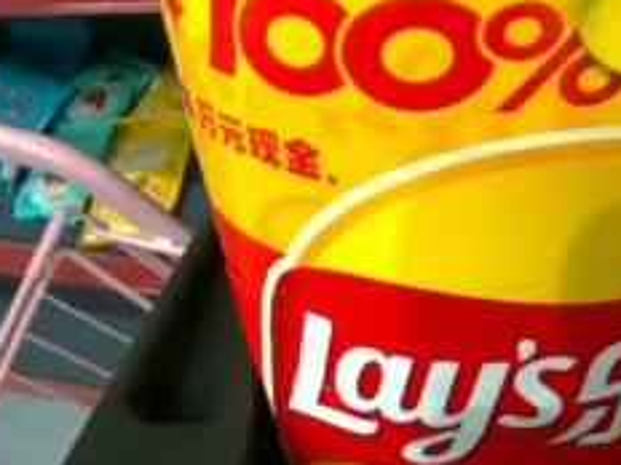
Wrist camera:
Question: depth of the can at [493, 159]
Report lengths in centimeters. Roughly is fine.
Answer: 6 centimeters

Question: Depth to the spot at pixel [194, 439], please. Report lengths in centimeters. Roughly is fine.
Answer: 8 centimeters

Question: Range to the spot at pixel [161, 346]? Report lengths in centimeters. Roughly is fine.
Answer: 8 centimeters

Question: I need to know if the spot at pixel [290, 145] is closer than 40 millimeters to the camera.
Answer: Nope

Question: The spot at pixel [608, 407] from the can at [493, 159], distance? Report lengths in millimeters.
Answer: 26 millimeters

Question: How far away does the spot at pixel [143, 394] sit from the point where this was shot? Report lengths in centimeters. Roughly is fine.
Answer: 8 centimeters

